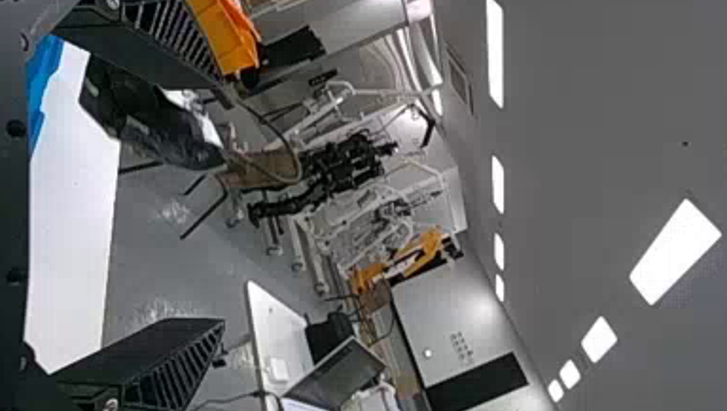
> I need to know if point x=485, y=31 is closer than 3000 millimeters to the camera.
No.
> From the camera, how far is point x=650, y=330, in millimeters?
3424 millimeters.
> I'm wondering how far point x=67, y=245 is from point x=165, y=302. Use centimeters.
164.5 centimeters.
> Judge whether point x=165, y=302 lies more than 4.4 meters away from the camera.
No.
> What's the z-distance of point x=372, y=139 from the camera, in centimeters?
351.1 centimeters.
